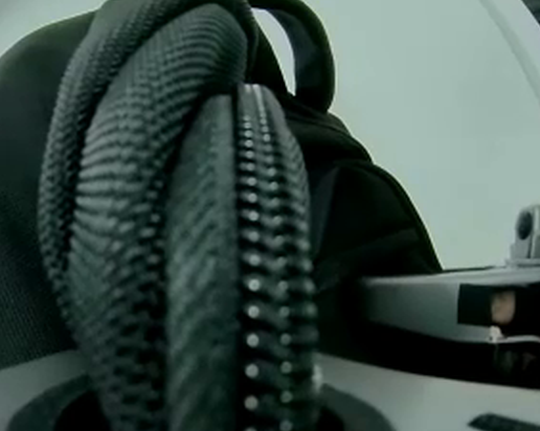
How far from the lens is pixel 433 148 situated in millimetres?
570

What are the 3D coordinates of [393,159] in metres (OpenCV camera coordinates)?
(0.250, -0.107, 0.583)

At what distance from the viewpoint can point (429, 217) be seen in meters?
0.558

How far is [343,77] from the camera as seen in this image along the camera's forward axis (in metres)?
0.624

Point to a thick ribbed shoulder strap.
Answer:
[182,286]

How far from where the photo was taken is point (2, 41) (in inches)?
37.97

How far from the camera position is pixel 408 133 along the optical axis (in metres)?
0.583

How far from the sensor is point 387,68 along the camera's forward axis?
607 mm

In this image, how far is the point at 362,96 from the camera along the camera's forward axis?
609mm

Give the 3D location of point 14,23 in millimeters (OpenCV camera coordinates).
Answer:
(-1326, -1074, 972)

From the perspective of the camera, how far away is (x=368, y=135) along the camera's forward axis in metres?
0.597
